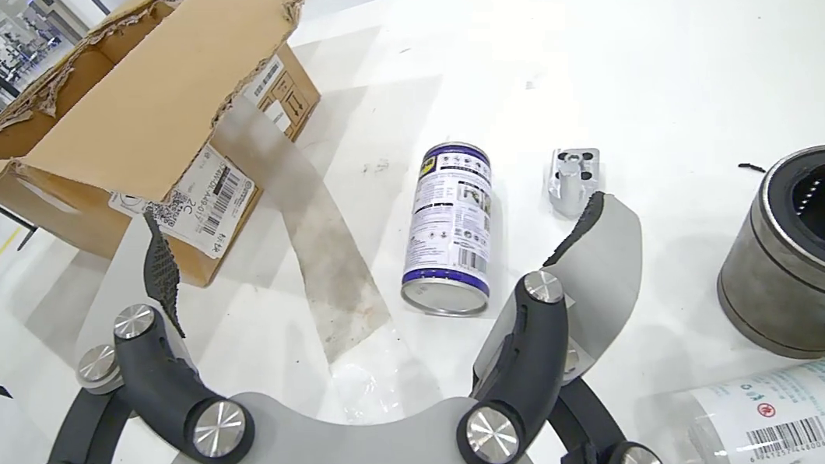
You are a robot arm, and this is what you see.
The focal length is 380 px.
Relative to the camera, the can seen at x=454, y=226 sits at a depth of 19.7 centimetres.
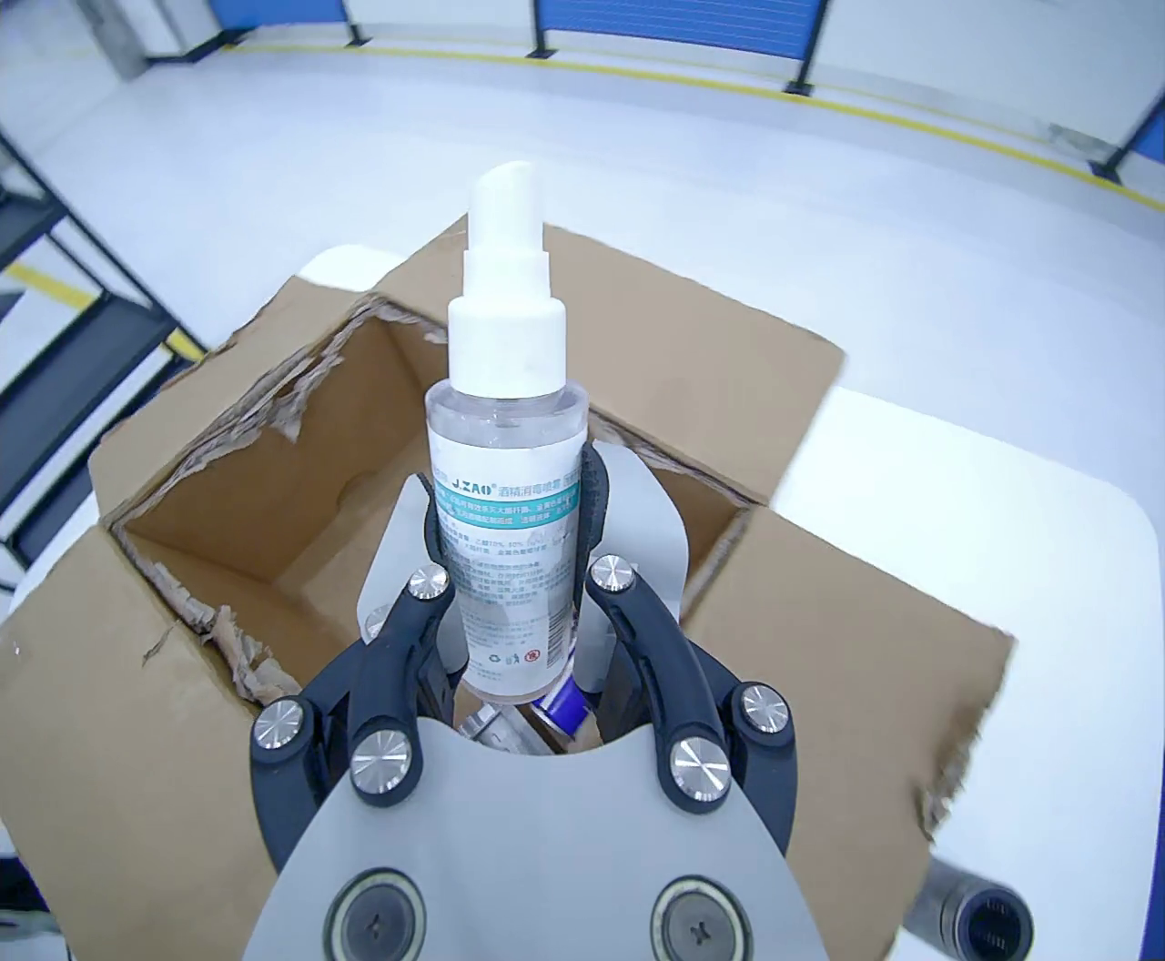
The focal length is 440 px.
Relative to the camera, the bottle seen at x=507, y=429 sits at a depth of 9.4 centimetres.
